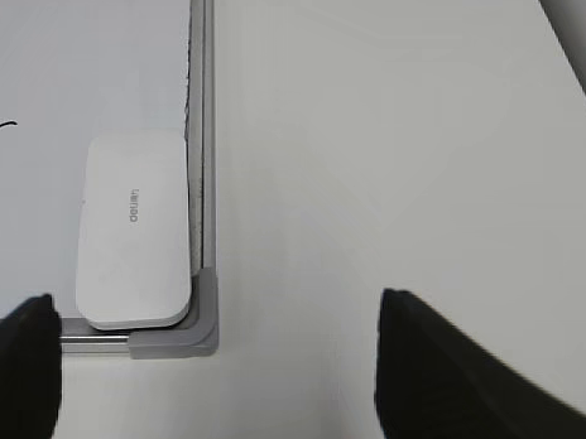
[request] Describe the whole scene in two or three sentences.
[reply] A white board with a grey frame lies on a plain, pale surface, with one of its corners in view. A white, rounded rectangular object with small grey lettering rests on the board near that corner. Dark, blurry gripper parts show at the bottom of the photo.
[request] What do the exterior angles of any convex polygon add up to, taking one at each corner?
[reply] 360 degrees
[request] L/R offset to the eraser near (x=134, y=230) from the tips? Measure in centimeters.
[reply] left 4.4 centimetres
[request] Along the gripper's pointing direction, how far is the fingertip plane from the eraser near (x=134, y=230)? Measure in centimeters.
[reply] approx. 22.4 centimetres
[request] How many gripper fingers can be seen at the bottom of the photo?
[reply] Two
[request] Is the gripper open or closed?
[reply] Open
